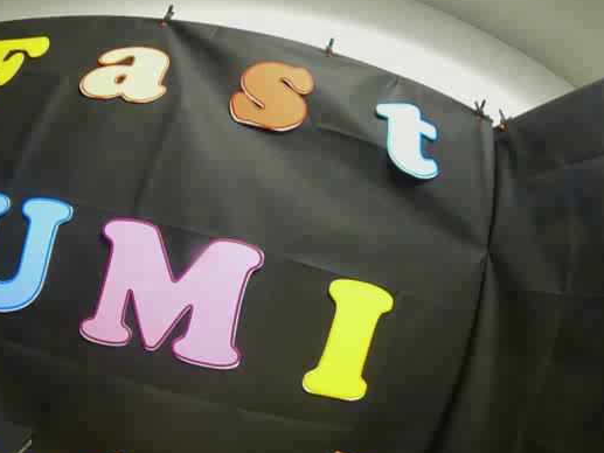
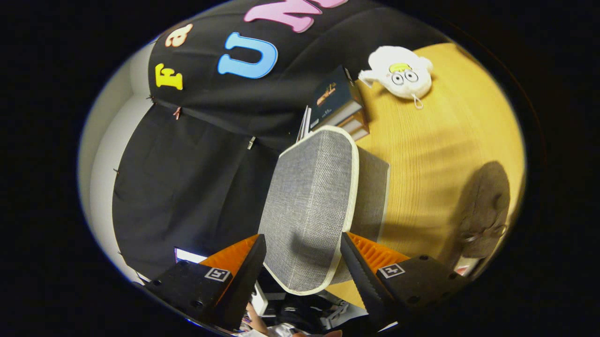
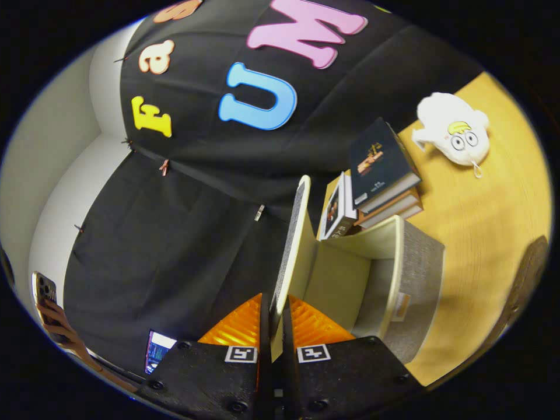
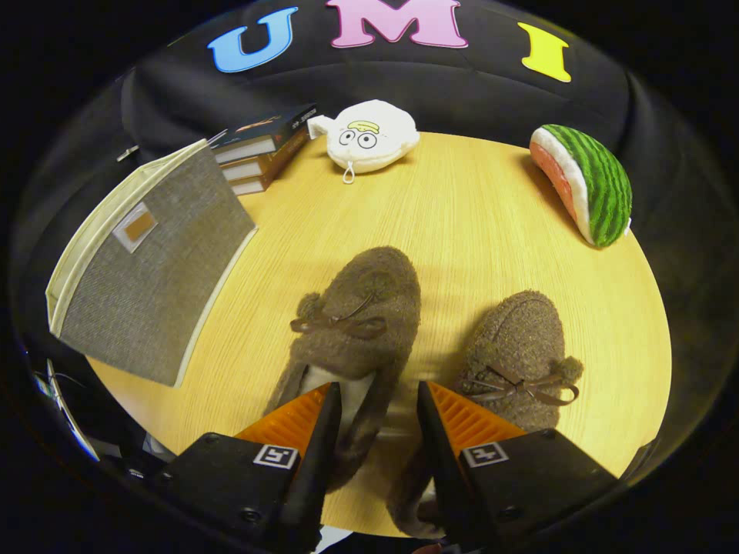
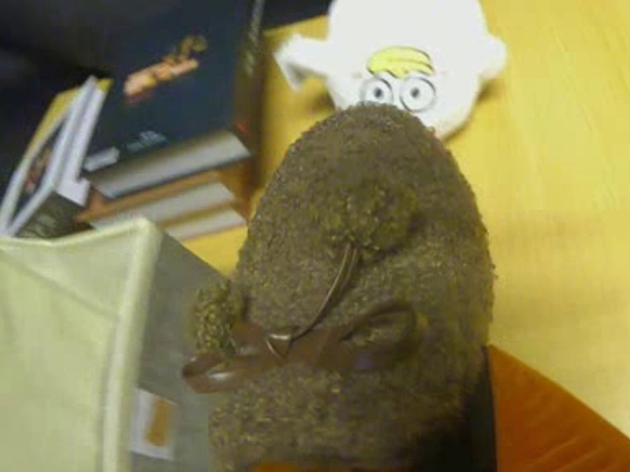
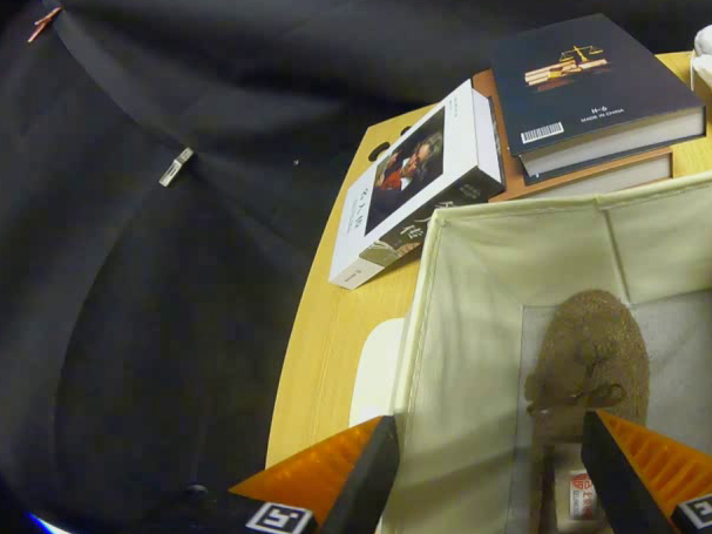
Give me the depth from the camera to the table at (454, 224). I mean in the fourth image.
Seen from the camera, the table at (454, 224) lies at a depth of 30.7 centimetres.
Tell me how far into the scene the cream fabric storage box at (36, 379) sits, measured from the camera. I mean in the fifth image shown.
The cream fabric storage box at (36, 379) has a depth from the camera of 41.2 centimetres.
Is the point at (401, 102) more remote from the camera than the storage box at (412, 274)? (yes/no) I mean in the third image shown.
yes
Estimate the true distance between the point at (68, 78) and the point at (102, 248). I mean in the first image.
The distance from the point at (68, 78) to the point at (102, 248) is 59.6 centimetres.
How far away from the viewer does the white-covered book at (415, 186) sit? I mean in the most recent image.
The white-covered book at (415, 186) appears at a camera distance of 38.3 centimetres.
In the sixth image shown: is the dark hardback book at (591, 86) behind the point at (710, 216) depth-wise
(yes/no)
yes
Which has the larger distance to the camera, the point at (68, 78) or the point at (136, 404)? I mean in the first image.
When the point at (68, 78) and the point at (136, 404) are compared by camera distance, the farther is the point at (68, 78).
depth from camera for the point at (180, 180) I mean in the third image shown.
The depth of the point at (180, 180) is 114.2 centimetres.
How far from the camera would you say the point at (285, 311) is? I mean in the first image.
The range from the camera to the point at (285, 311) is 86.9 centimetres.
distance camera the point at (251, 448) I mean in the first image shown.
The point at (251, 448) appears at a camera distance of 76.1 centimetres.
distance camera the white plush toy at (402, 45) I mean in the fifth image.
Relative to the camera, the white plush toy at (402, 45) sits at a depth of 40.7 centimetres.
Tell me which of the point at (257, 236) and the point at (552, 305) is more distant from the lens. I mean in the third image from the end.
Between the point at (257, 236) and the point at (552, 305), the more distant from the lens is the point at (257, 236).
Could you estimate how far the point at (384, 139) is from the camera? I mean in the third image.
The distance between the lens and the point at (384, 139) is 38.4 centimetres.
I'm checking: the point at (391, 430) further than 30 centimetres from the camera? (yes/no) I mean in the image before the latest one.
no
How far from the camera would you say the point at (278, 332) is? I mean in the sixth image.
The distance between the lens and the point at (278, 332) is 95.0 centimetres.
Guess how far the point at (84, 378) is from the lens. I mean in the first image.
From where the picture was taken, the point at (84, 378) is about 70.5 centimetres away.
